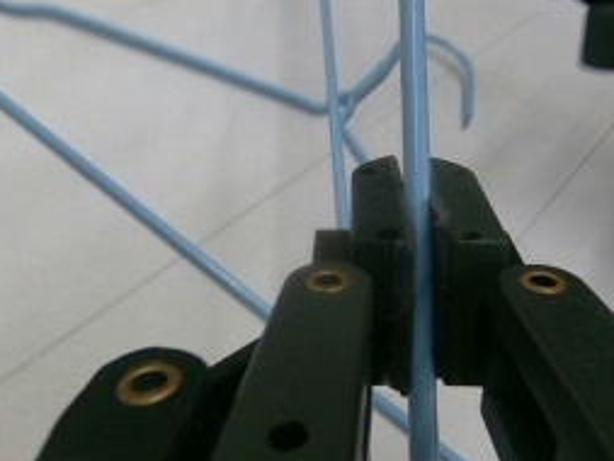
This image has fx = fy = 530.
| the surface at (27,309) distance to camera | 182 mm |
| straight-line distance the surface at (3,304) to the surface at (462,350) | 156 mm |
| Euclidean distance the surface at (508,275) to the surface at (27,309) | 161 mm |
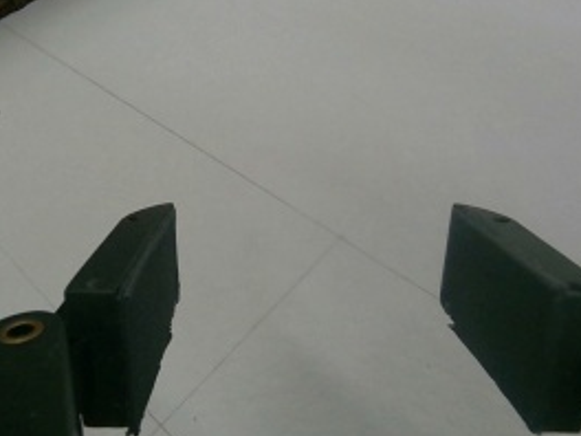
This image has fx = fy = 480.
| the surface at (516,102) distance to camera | 226 mm |
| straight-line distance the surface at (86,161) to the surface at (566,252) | 206 mm |
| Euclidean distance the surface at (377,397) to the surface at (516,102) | 154 mm |
